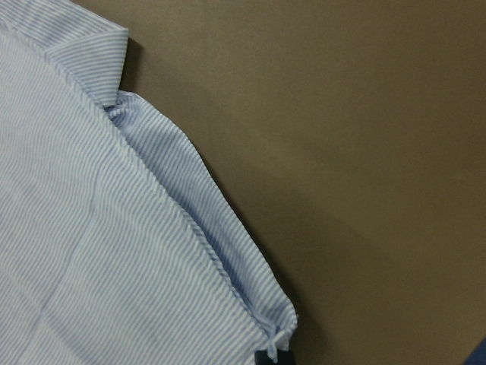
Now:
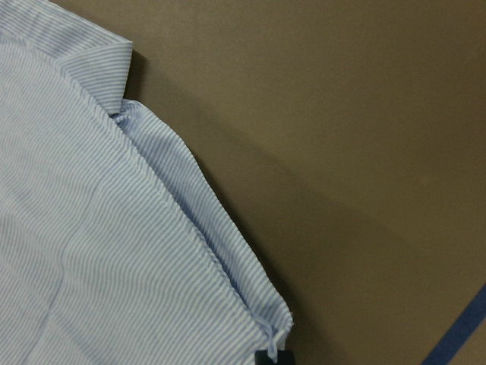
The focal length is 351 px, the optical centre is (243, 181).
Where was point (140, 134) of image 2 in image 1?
[140, 128]
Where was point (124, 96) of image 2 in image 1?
[120, 88]
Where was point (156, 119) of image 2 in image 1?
[156, 113]
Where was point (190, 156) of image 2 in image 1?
[195, 152]
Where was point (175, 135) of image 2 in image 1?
[177, 130]
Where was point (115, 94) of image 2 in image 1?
[110, 85]
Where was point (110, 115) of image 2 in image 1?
[105, 107]
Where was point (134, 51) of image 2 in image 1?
[131, 39]
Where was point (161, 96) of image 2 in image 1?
[163, 89]
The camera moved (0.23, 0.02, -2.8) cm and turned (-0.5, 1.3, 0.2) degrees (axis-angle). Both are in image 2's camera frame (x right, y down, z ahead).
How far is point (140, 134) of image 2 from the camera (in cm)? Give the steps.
Match in image 1: (140, 128)
Lens distortion: small
Corrected for the turn = (140, 128) rotated by (0.5, -1.3, -0.2) degrees = (131, 125)
Disparity in x = 131 − 140 = -9 px, too small to triangulate
Depth ≈ 22.3 cm
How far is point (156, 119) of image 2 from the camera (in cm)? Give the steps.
Match in image 1: (156, 113)
Lens distortion: small
Corrected for the turn = (156, 113) rotated by (0.5, -1.3, -0.2) degrees = (147, 110)
Disparity in x = 147 − 156 = -9 px, too small to triangulate
Depth ≈ 22.6 cm
